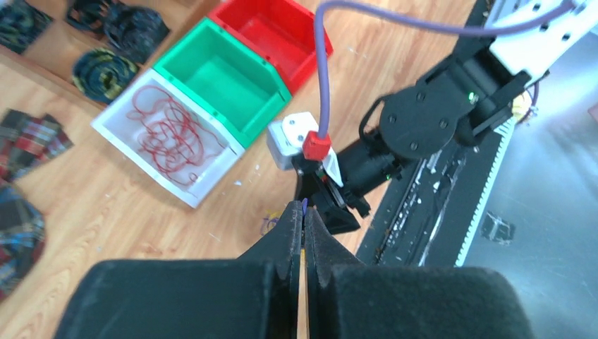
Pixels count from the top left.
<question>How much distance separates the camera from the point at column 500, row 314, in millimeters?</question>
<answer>31</answer>
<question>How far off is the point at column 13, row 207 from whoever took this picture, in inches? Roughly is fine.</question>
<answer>18</answer>
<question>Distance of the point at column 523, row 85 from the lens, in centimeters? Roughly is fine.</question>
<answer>26</answer>
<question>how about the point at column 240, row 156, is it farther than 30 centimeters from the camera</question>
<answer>yes</answer>
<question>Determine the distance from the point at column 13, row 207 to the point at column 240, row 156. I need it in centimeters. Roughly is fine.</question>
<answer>34</answer>
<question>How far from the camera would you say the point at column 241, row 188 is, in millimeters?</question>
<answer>505</answer>
